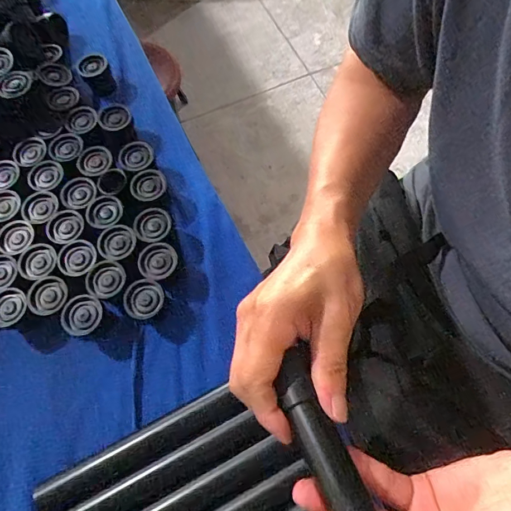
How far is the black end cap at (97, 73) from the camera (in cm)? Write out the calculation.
Endpoints: (89, 54), (104, 97)
True size ≈ 5.0 cm
Size in the image = sqrt((104 - 89)^2 + (97 - 54)^2) = 46 px
Focal length ≈ 400 px
Distance = focal length * true size / size in the image = 400 * 5.0 / 46 = 43.5 cm
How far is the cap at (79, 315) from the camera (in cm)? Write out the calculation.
Endpoints: (60, 315), (103, 315)
True size ≈ 3.7 cm
Size in the image = 103 - 60 = 43 px
Distance = focal length * true size / size in the image = 400 * 3.7 / 43 = 34.4 cm
